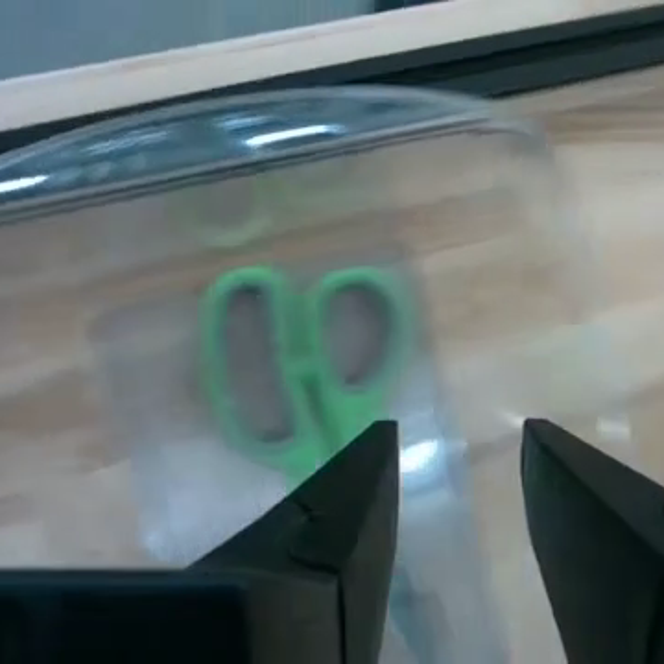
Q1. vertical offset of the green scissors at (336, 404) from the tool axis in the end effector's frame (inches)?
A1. Down: 1.9 inches

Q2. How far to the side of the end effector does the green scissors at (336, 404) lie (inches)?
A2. Left: 1.5 inches

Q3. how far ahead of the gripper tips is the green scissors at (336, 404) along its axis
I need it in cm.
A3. ~11.4 centimetres

